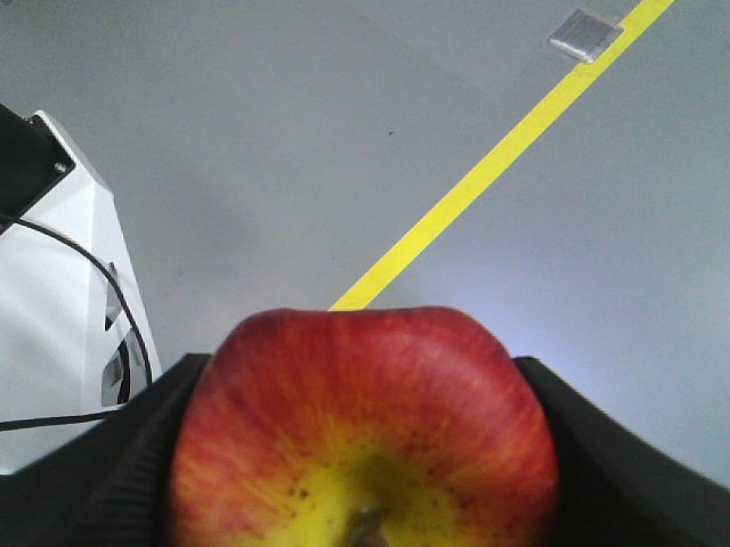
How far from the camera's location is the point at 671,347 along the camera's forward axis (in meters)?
1.002

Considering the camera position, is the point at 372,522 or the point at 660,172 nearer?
the point at 372,522

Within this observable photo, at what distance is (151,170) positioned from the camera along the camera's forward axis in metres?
1.416

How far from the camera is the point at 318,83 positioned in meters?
1.430

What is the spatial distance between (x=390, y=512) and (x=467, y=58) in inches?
54.38

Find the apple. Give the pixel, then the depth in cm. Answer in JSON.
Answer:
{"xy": [362, 422], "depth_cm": 9.2}

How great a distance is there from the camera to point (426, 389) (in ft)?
0.304

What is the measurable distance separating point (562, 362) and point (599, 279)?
0.583ft

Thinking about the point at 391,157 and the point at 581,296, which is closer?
the point at 581,296

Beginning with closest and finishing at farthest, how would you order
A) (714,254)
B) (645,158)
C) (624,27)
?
(714,254) → (645,158) → (624,27)

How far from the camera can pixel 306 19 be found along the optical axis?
1.532 metres

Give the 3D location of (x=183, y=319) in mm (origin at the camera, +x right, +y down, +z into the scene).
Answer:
(-390, 146, 1230)

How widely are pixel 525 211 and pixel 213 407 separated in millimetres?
1134

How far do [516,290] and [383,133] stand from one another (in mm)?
484

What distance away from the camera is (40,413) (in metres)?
0.467

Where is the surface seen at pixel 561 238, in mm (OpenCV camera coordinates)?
(395, -28, 1122)

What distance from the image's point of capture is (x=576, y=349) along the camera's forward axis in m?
1.034

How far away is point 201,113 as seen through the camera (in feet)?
4.806
